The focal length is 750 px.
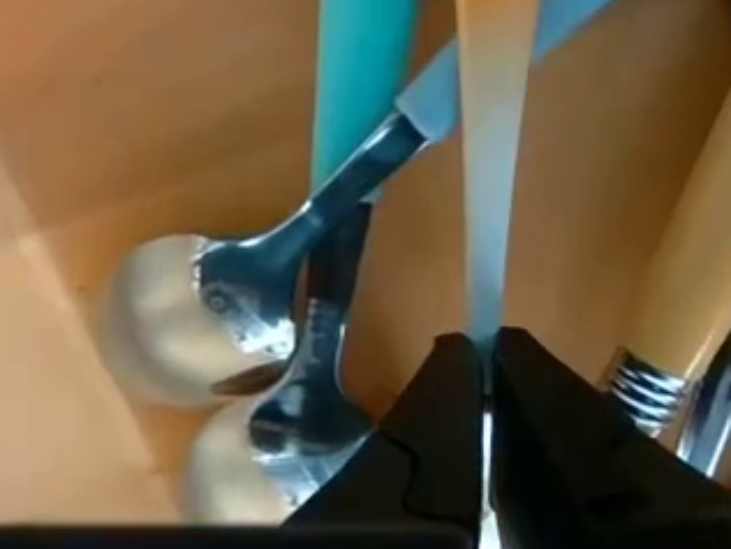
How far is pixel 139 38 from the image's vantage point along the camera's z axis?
115mm

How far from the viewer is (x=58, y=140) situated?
0.121 m

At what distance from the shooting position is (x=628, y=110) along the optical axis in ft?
0.363

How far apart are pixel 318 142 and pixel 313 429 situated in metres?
0.048

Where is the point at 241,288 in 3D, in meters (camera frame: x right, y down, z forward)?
(-0.020, 0.002, 0.121)

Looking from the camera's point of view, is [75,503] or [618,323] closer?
[618,323]

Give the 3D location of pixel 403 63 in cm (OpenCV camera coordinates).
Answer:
(0.5, -3.0, 10.4)

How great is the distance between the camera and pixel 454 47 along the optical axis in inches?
3.87

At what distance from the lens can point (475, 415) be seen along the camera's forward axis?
8.0 cm

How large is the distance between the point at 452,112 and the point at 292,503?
2.76 inches

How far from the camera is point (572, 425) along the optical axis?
7.5 centimetres

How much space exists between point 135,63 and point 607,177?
7.5cm

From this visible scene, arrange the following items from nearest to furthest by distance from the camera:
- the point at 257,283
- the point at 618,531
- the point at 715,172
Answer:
the point at 618,531 < the point at 715,172 < the point at 257,283

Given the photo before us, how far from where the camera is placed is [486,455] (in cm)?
8.9

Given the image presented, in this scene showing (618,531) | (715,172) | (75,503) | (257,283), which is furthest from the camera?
(75,503)

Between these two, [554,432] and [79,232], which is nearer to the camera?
[554,432]

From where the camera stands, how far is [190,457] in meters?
0.133

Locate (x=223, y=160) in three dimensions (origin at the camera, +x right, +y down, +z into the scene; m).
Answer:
(-0.023, -0.018, 0.120)

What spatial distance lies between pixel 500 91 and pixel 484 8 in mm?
11

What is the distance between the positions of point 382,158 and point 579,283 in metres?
0.038

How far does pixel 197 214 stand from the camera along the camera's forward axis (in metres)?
0.123

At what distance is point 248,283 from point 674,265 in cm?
6.4

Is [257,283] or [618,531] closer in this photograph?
[618,531]
